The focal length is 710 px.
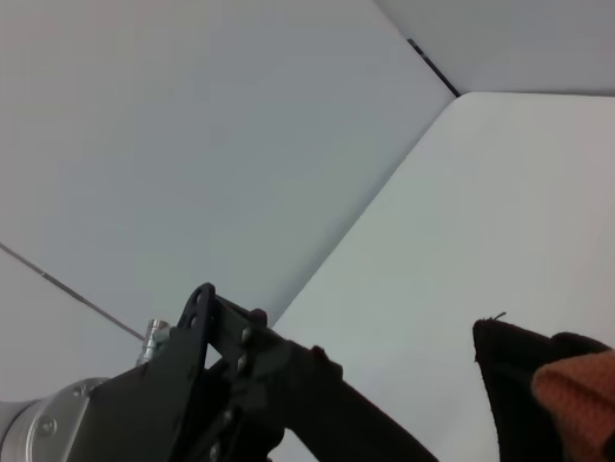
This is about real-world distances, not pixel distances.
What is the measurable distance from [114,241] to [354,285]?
0.229m

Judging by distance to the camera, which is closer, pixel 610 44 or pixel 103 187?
pixel 610 44

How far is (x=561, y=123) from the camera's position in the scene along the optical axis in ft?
1.952

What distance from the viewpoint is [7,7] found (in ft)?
1.944

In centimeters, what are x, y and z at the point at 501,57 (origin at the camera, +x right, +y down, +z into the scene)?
(17.3, -15.6, 64.8)

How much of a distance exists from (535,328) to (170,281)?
366 mm

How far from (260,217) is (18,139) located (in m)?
0.240

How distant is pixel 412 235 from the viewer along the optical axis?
647 millimetres

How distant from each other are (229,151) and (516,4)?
0.292m

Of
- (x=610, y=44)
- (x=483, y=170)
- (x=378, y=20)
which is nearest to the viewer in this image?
(x=610, y=44)

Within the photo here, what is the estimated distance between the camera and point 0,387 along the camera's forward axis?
658mm

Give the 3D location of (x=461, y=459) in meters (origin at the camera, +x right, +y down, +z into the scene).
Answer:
(0.096, 0.143, 0.449)

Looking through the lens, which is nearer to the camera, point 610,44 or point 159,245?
point 610,44

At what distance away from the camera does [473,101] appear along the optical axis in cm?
72.1

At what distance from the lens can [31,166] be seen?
0.627 m

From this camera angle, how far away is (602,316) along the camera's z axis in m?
0.442

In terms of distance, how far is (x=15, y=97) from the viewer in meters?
0.610

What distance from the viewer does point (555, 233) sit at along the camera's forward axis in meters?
0.517

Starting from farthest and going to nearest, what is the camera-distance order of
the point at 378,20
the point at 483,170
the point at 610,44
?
the point at 378,20
the point at 483,170
the point at 610,44

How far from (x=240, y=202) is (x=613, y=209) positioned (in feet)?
1.162

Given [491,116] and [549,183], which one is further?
[491,116]

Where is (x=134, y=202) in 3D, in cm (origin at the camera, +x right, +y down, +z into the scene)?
(-16.3, -2.7, 67.2)

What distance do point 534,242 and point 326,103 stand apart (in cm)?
28.8
